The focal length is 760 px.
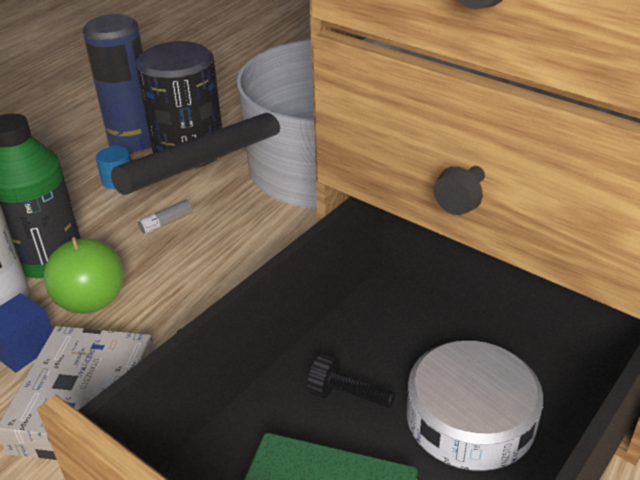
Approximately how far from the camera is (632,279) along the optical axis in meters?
0.406

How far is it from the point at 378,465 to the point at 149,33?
769 millimetres

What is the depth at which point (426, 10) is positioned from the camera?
0.401 m

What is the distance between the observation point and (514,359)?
19.82 inches

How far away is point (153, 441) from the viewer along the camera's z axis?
0.470 metres

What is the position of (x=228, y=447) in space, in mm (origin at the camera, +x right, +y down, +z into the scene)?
(-59, 135, 497)

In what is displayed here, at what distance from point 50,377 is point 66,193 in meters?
0.173

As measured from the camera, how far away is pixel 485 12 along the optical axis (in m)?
0.380

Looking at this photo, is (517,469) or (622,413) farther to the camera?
(517,469)

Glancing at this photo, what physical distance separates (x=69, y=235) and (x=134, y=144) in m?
0.174

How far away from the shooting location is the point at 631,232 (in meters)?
0.392

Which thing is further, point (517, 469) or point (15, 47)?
point (15, 47)

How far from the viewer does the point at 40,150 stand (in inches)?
23.77

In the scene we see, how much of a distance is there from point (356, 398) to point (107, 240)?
291mm

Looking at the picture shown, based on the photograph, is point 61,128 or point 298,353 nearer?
point 298,353

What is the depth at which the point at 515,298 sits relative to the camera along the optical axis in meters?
0.561

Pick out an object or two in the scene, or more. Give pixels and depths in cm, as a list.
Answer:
- bottle (33, 196): 60.0 cm

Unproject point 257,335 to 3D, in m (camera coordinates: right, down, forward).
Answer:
(-0.043, 0.065, 0.520)
